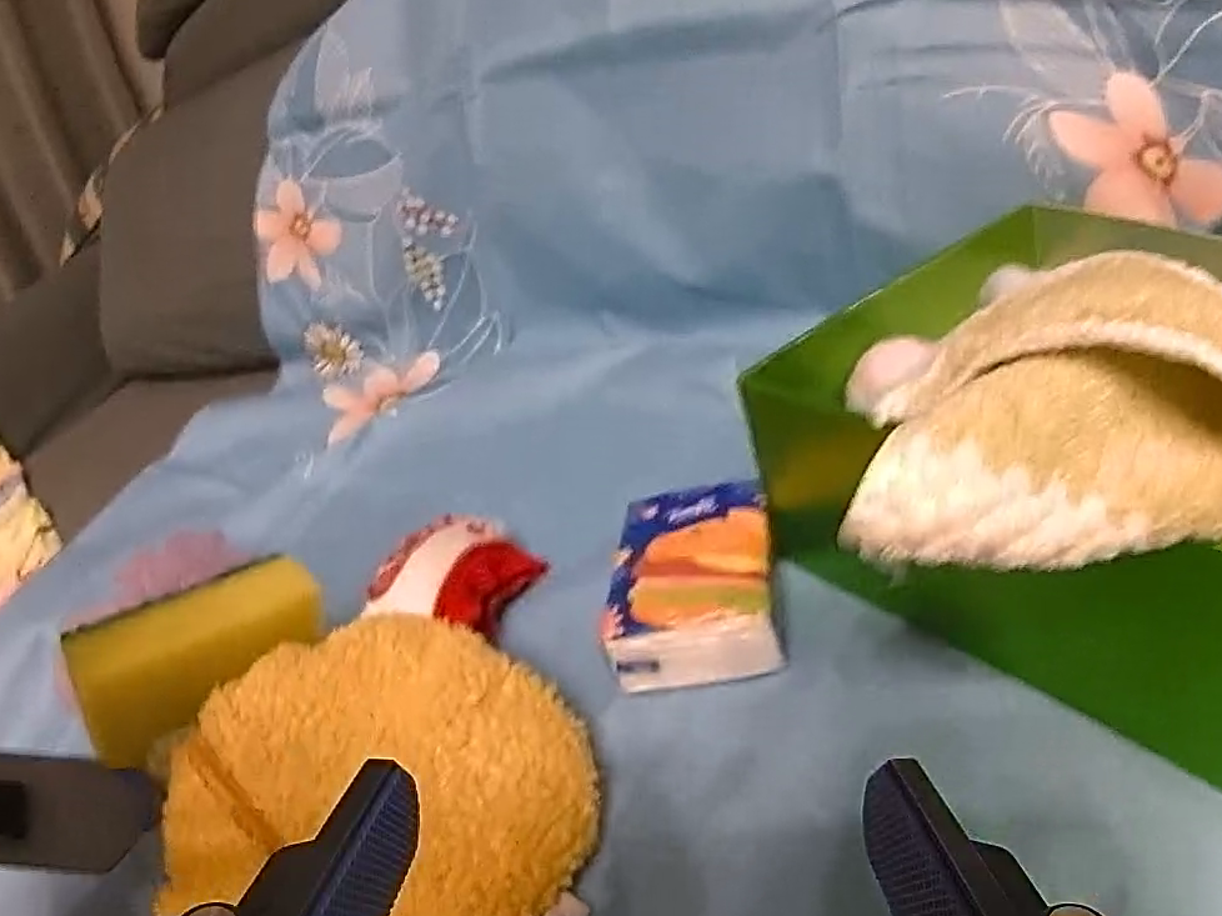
Starting from the beige towel seen at (x=1150, y=426), which way in the image do you go to reach the pouch seen at (x=492, y=765): up or down?

down

Horizontal position check: is the beige towel seen at (x=1150, y=426) right or left of the pouch seen at (x=492, y=765) in the image?

right

In relation to the small blue tissue pack seen at (x=694, y=589), is the pouch seen at (x=492, y=765) right or left in the image?

left

Hey, can you tell me whether the beige towel seen at (x=1150, y=426) is closer to the camera or farther from it than the small blue tissue pack seen at (x=694, y=589)?

closer

In camera-relative terms, what left/right, up/down and forward/back movement carries the green box seen at (x=1212, y=664) to the position of the pouch seen at (x=492, y=765)?

left: 16.1 cm, down: 3.0 cm and forward: 5.8 cm

Would a 3 cm gap between the fingers be too small for the small blue tissue pack seen at (x=694, y=589)?

yes

From the small blue tissue pack seen at (x=694, y=589), is the beige towel seen at (x=1150, y=426) down or up in the frame?

up

